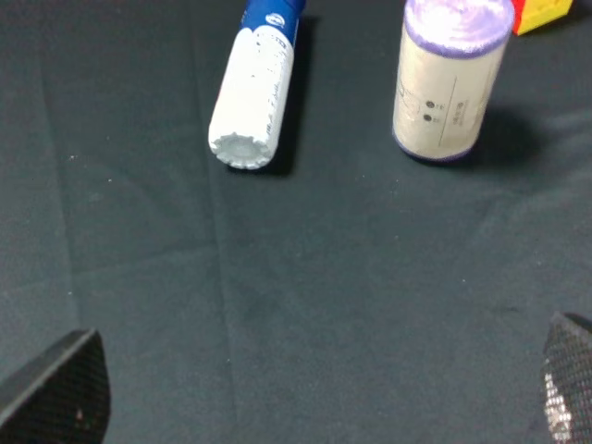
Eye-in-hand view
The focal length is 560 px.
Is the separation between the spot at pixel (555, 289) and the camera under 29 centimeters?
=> no
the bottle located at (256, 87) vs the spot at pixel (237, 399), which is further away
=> bottle located at (256, 87)
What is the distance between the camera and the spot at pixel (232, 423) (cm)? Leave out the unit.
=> 34
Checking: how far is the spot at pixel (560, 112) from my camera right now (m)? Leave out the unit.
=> 0.45
